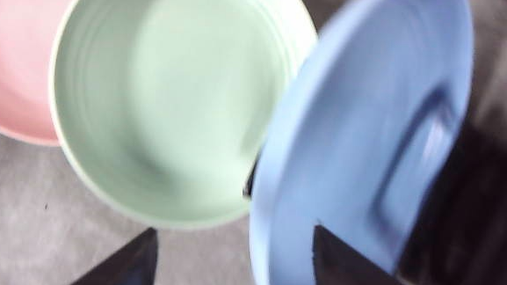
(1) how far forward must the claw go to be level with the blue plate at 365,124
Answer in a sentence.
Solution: The forward distance from the fingertips along the gripper's axis to the blue plate at 365,124 is 10.6 centimeters.
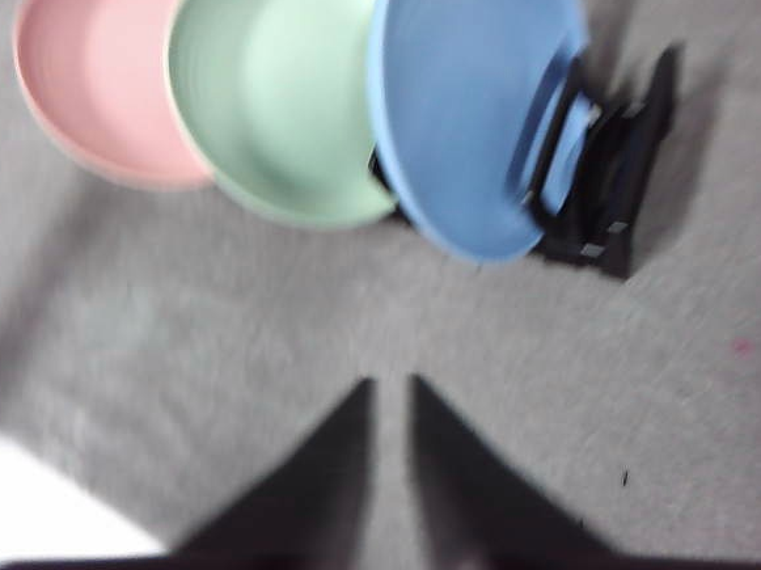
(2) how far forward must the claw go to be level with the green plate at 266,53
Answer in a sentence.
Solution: The forward distance from the fingertips along the gripper's axis to the green plate at 266,53 is 32.7 centimeters.
